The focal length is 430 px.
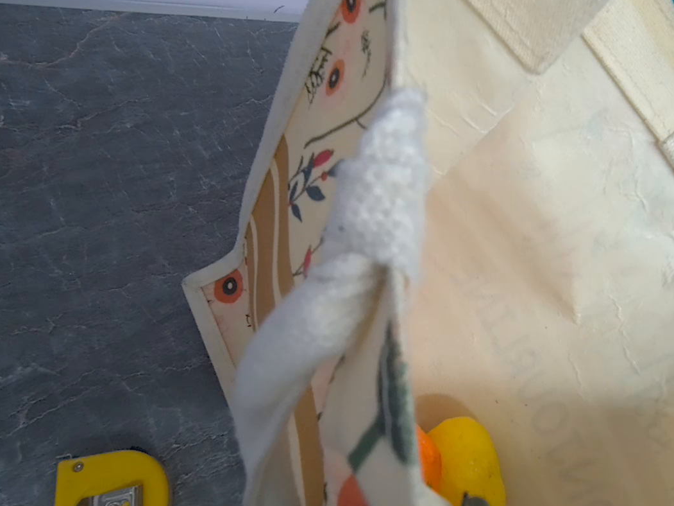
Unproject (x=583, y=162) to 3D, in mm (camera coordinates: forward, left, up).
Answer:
(191, -119, 42)

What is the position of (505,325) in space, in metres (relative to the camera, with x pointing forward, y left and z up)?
(0.274, -0.114, -0.046)

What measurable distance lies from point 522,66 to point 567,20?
1.9 centimetres

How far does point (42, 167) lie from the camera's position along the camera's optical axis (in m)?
0.405

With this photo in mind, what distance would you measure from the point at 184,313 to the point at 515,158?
26.7 centimetres

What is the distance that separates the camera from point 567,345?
251 millimetres

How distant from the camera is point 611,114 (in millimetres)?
173

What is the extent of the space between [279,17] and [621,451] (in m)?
0.523

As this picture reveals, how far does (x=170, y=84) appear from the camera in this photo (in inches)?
18.15

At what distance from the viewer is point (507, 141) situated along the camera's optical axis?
0.200 m

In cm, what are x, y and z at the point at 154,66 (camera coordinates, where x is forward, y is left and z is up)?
(46.7, 15.9, 15.9)

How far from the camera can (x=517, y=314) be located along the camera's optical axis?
268 mm

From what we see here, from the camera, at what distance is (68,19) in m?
0.478

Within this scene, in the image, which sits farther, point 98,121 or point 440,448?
point 98,121

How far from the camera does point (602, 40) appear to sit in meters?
0.160

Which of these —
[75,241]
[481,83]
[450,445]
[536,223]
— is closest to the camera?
[481,83]

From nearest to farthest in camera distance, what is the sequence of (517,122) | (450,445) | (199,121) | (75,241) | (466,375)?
(517,122) < (450,445) < (466,375) < (75,241) < (199,121)

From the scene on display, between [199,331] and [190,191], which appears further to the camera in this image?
[190,191]

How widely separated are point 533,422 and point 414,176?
25.5cm

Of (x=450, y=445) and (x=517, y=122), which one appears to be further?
(x=450, y=445)

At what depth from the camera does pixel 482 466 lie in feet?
0.842

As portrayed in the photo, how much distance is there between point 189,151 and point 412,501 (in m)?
0.408

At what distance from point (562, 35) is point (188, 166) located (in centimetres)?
34.8
